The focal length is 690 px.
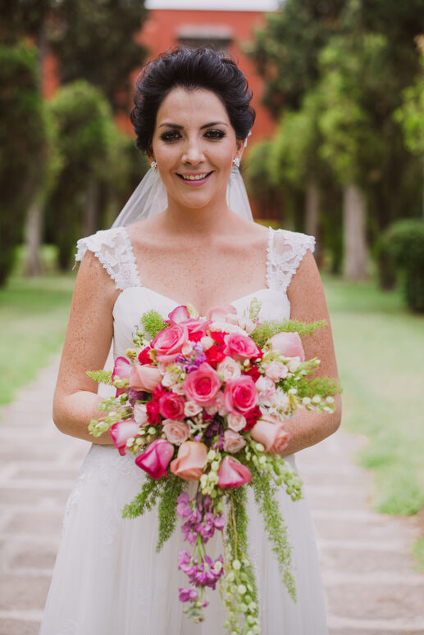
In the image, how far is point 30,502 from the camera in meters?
4.81

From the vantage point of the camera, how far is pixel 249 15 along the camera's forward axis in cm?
3907

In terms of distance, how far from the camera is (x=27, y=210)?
17.8 metres

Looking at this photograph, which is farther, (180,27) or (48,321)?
(180,27)

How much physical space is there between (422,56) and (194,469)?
45.8 ft

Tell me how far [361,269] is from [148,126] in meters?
24.1

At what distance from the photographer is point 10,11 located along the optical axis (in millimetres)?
13107

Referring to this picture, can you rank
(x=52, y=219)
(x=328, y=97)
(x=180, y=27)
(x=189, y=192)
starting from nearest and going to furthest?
(x=189, y=192), (x=328, y=97), (x=52, y=219), (x=180, y=27)

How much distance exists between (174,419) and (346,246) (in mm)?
24872

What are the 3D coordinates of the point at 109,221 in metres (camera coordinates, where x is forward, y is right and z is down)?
(33.07, -4.92, -4.60)

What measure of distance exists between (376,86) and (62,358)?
1620 cm

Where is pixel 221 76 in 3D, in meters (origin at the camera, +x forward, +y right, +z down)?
(2.27, 0.03, -0.79)

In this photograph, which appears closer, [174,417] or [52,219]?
[174,417]

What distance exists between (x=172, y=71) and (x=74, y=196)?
24.2 meters

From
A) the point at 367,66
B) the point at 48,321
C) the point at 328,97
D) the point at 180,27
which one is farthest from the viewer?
the point at 180,27

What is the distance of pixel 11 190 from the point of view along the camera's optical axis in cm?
1716

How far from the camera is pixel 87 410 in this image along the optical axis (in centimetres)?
220

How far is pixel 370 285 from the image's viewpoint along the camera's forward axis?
24216 mm

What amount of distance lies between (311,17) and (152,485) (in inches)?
1058

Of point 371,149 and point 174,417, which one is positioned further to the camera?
point 371,149

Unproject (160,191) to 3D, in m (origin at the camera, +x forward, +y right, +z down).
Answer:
(2.85, -0.21, -0.52)

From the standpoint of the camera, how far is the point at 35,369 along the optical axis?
30.5ft

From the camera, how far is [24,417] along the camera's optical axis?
23.3 feet
